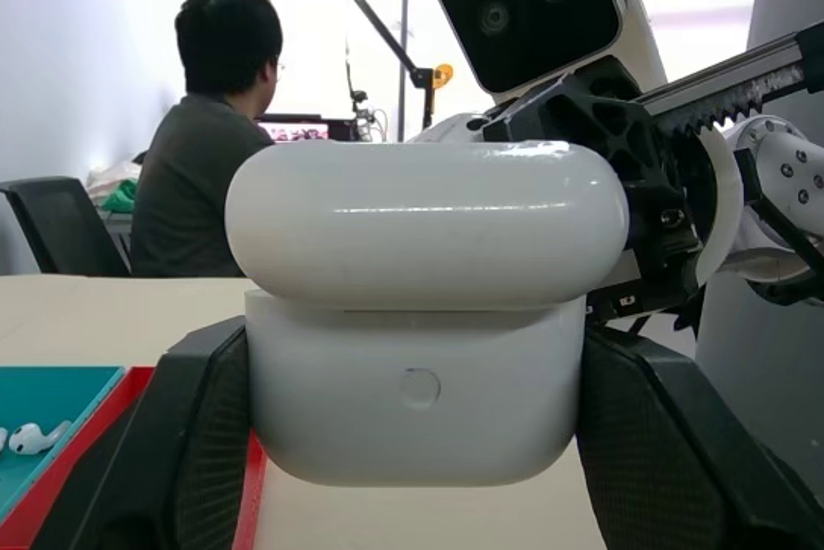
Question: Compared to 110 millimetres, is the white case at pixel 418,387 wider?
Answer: No

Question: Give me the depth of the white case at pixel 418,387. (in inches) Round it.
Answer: 3 inches

